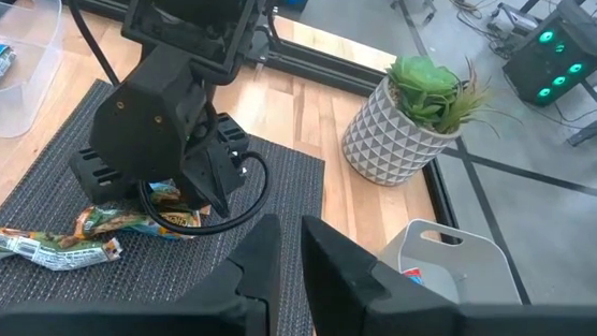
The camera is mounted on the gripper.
In which direction and by how much should the end effector translate sideways to align with the bars seen at (54, 248)? Report lengths in metres.
left: 0.205
What's the approach-axis offset to the bars seen at (54, 248) from the fingertips? Report lengths in metres. Number only.
0.201
